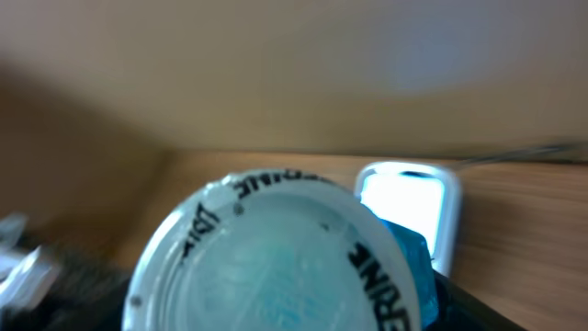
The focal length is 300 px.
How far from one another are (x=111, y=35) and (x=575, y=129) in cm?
50.8

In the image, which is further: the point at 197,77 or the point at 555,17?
the point at 197,77

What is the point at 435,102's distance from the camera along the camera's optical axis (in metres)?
0.276

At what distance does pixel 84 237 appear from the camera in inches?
30.98

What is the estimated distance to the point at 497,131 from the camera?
0.280m

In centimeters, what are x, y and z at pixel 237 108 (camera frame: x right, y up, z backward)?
(-8.3, 8.6, -46.3)

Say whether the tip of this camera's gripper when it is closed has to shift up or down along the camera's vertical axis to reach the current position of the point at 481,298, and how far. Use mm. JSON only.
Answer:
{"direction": "down", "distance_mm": 91}

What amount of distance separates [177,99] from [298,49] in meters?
0.323

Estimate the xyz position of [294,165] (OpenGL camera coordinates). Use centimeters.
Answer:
(0.6, -0.2, -52.4)

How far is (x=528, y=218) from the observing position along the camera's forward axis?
0.281m

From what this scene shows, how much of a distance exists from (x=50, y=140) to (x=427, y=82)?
85.1 cm

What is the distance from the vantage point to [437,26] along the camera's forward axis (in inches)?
7.91

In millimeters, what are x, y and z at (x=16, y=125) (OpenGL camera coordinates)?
(-635, 90, -681)

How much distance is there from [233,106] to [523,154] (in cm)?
36.9

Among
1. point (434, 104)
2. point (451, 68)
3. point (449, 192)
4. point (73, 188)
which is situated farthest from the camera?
point (73, 188)

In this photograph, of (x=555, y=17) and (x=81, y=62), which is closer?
(x=555, y=17)

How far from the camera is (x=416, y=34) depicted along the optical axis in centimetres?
21.4

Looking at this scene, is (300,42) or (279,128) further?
(279,128)

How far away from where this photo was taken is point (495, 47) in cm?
19.9

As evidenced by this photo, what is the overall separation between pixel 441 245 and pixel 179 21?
33.2cm

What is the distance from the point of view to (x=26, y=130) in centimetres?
69.3

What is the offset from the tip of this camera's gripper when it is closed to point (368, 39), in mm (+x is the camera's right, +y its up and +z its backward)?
(62, 134, -141)

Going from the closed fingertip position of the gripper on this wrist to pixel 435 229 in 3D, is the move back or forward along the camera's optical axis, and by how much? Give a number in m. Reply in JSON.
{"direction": "forward", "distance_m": 0.164}

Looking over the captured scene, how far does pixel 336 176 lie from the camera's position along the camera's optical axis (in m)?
0.454

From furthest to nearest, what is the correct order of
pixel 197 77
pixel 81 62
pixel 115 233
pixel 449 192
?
1. pixel 115 233
2. pixel 81 62
3. pixel 197 77
4. pixel 449 192

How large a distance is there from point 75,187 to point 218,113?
52.5 centimetres

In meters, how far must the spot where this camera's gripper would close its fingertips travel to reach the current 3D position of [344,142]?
0.347
